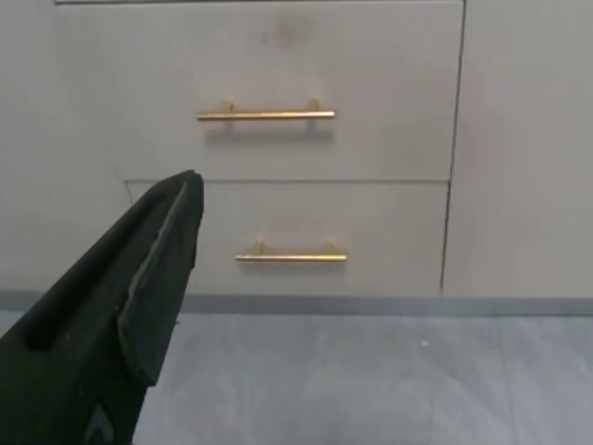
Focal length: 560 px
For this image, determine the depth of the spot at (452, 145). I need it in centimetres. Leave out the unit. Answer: 62.9
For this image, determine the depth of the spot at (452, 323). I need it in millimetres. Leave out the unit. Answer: 785
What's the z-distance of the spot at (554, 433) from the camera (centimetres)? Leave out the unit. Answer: 66.4
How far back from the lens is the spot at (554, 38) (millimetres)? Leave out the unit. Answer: 519
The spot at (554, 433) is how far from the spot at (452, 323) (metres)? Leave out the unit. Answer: 0.195
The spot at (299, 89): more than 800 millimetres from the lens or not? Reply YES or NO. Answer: NO.
